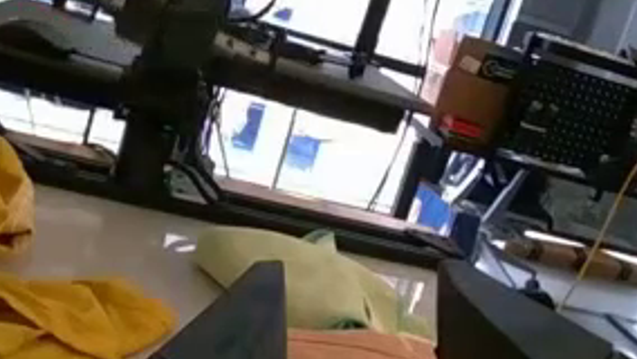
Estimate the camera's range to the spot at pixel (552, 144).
2.53 m.

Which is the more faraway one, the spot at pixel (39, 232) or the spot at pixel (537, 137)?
The spot at pixel (537, 137).

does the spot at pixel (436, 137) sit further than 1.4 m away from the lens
Yes.

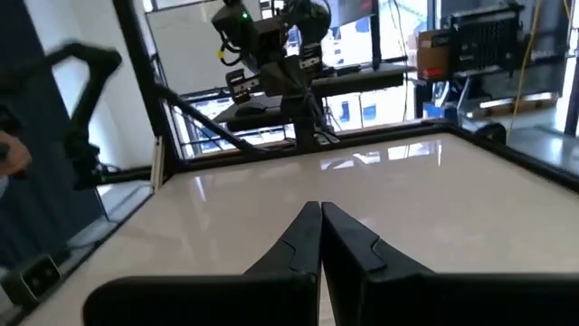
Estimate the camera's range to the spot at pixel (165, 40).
2.72 m.

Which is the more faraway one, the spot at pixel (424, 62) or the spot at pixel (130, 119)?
The spot at pixel (130, 119).

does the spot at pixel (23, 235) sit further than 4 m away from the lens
No.

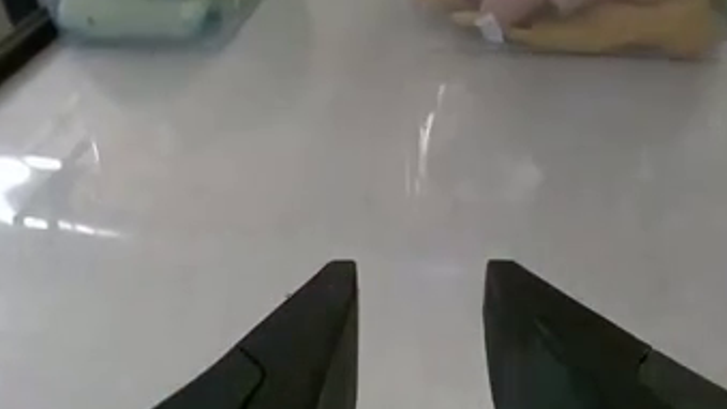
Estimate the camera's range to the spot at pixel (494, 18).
0.47 m.

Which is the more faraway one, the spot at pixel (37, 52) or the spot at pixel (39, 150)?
The spot at pixel (37, 52).

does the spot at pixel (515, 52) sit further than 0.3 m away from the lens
Yes.

